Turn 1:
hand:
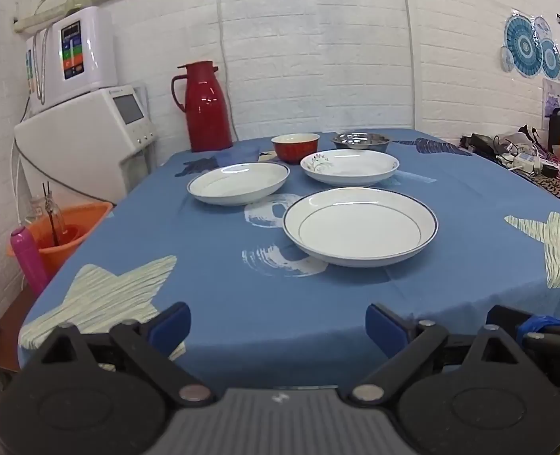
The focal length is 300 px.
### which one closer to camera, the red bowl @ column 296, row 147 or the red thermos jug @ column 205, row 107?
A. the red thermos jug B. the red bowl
B

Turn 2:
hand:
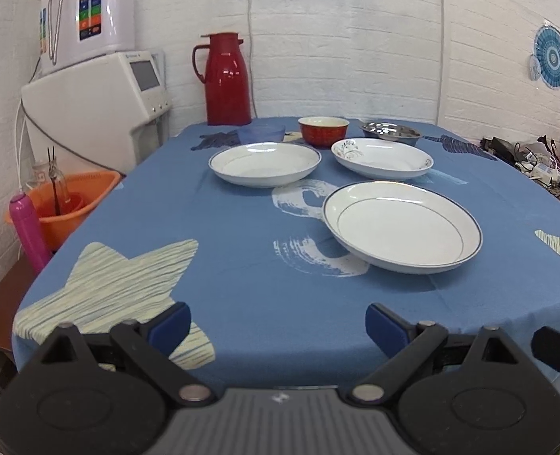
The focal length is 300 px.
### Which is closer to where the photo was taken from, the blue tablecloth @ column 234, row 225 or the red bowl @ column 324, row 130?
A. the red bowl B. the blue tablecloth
B

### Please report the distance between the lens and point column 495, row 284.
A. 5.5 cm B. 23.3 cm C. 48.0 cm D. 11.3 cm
B

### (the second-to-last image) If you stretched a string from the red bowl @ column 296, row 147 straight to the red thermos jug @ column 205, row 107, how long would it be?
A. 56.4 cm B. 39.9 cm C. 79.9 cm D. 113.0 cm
B

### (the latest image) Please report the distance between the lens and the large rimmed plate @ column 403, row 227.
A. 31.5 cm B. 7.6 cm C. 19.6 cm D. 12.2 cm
A

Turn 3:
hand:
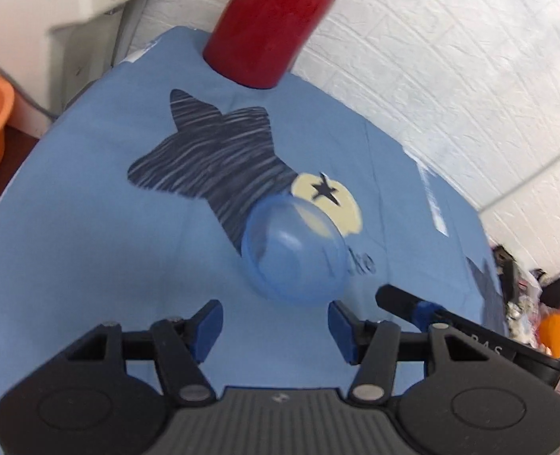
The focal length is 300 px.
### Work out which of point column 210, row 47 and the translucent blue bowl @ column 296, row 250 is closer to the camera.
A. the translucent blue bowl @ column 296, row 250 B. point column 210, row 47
A

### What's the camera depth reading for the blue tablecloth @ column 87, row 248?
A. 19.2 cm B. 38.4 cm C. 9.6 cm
A

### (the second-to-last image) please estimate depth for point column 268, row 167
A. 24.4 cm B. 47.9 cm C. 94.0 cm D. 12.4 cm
B

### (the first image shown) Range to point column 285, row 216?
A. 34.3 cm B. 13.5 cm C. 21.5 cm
A

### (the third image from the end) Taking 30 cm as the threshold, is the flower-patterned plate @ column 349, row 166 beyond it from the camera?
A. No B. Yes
B

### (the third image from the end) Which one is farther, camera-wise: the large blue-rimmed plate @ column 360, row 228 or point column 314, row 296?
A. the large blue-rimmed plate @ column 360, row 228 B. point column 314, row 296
A

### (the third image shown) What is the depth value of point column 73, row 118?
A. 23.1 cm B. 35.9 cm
A

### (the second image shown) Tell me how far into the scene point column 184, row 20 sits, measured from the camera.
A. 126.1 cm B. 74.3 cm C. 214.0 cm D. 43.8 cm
B

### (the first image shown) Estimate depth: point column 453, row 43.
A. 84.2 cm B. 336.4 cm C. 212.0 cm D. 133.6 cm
A

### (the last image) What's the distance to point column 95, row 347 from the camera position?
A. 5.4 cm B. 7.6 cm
B

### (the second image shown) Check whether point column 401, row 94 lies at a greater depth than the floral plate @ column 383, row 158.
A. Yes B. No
A

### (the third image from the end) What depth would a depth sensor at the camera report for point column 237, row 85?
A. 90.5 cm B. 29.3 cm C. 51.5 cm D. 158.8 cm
A

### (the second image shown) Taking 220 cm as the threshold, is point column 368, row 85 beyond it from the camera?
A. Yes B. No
B

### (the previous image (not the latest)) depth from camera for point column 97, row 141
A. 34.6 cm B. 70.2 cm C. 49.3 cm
B

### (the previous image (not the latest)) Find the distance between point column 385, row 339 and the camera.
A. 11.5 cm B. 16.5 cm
A

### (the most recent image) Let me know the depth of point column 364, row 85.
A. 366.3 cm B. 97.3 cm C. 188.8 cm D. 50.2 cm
D

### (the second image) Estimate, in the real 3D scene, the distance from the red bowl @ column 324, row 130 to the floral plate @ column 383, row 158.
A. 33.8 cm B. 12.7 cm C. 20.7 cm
B

